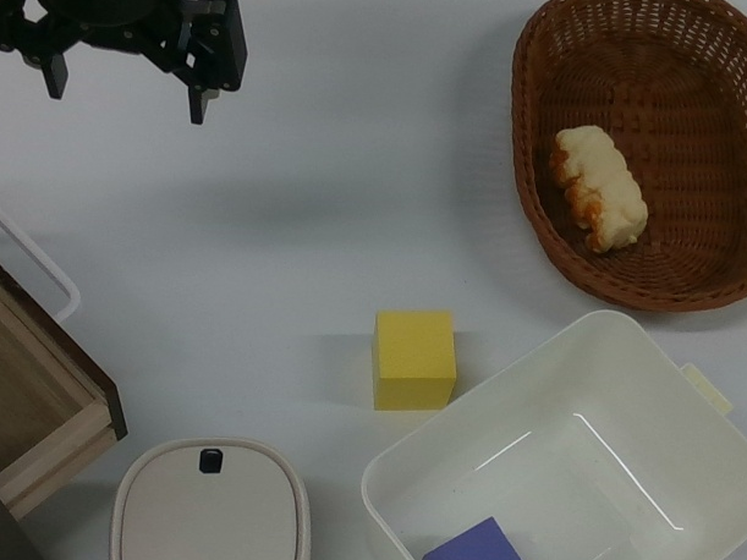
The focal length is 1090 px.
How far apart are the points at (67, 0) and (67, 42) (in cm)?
6.7
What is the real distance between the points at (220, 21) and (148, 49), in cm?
4.9
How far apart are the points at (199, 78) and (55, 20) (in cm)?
9.1
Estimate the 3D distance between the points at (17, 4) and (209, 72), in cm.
11.5
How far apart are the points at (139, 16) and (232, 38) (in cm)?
6.5
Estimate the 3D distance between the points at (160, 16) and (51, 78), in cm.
10.9
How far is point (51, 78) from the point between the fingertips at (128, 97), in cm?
5.0
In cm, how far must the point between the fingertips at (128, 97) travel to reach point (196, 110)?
5.1
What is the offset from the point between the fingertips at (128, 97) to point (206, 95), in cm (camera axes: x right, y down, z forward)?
5.3, 0.6, -2.7
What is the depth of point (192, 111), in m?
0.69
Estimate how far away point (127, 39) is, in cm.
61.8
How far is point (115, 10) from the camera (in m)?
0.57
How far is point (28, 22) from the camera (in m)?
0.66
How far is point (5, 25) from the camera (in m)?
0.64
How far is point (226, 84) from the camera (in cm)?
65.2
